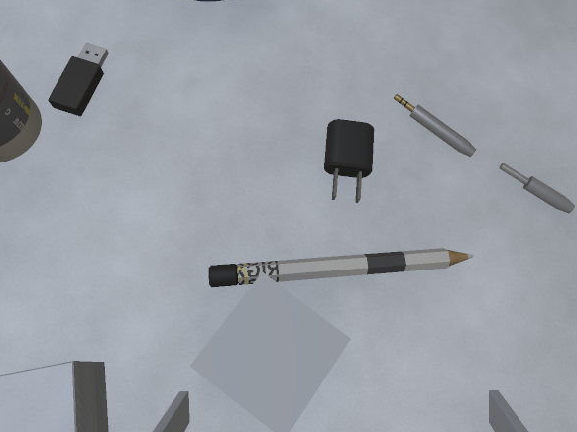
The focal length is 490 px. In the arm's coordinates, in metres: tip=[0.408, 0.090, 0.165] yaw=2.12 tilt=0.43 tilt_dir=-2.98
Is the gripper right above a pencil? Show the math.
Pencil: at (334, 267)
Going straight down, the gripper lands at: (307, 393)
Offset right in the picture ≈ 0.014 m
Offset up in the picture ≈ 0.059 m
Picture right, in the arm's axes = (cos(yaw), sin(yaw)) = (cos(2.12), sin(2.12)) = (-0.522, 0.853)
Picture up, in the arm's axes = (-sin(yaw), cos(yaw)) = (-0.853, -0.522)
Move = offset right × picture right + offset up × picture up = 0.014 × (-0.522, 0.853) + 0.059 × (-0.853, -0.522) = (-0.058, -0.019) m
Target = tip + move = (0.408, 0.090) + (-0.058, -0.019) = (0.350, 0.071) m
Distance to move = √((-0.058)² + (-0.019)²) = 0.061 m
Lined up (within 0.02 m)? 0.061 ≥ 0.02, so no
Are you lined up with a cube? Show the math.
Cube: at (54, 398)
Going straight down, the gripper lands at: (307, 393)
Offset right in the picture ≈ -0.098 m
Offset up in the picture ≈ 0.001 m
Picture right, in the arm's axes = (cos(yaw), sin(yaw)) = (cos(2.12), sin(2.12)) = (-0.522, 0.853)
Picture up, in the arm's axes = (-sin(yaw), cos(yaw)) = (-0.853, -0.522)
Move = offset right × picture right + offset up × picture up = -0.098 × (-0.522, 0.853) + 0.001 × (-0.853, -0.522) = (0.050, -0.084) m
Target = tip + move = (0.408, 0.090) + (0.050, -0.084) = (0.458, 0.006) m
Distance to move = √(0.050² + (-0.084)²) = 0.098 m
Lined up (within 0.02 m)? 0.098 ≥ 0.02, so no
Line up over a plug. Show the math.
Plug: at (349, 152)
Going straight down, the gripper lands at: (307, 393)
Offset right in the picture ≈ 0.021 m
Offset up in the picture ≈ 0.118 m
Picture right, in the arm's axes = (cos(yaw), sin(yaw)) = (cos(2.12), sin(2.12)) = (-0.522, 0.853)
Picture up, in the arm's axes = (-sin(yaw), cos(yaw)) = (-0.853, -0.522)
Move = offset right × picture right + offset up × picture up = 0.021 × (-0.522, 0.853) + 0.118 × (-0.853, -0.522) = (-0.112, -0.044) m
Target = tip + move = (0.408, 0.090) + (-0.112, -0.044) = (0.296, 0.046) m
Distance to move = √((-0.112)² + (-0.044)²) = 0.120 m
Lined up before moving (within 0.02 m)? 0.120 ≥ 0.02, so no
